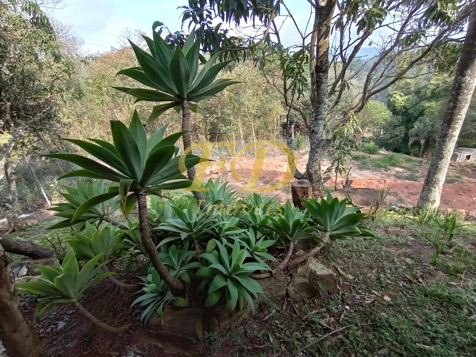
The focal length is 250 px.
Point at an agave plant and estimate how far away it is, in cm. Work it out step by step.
Position in the image: (133, 173)
Endpoints: (110, 122), (182, 286)
Apparent size = √((182 − 110)² + (286 − 122)²) = 179 px
Actual size ≈ 92.3 cm
Depth = focal length × actual size ÷ apparent size = 250 × 92.3 ÷ 179 = 128.9 cm
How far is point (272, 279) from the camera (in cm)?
188.6
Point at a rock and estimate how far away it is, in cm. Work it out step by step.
Position in the image: (180, 322)
Endpoints: (149, 320), (202, 324)
Apparent size = √((202 − 149)² + (324 − 320)²) = 53 px
Actual size ≈ 34.1 cm
Depth = focal length × actual size ÷ apparent size = 250 × 34.1 ÷ 53 = 160.8 cm
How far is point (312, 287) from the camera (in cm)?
187.1
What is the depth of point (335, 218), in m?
2.066
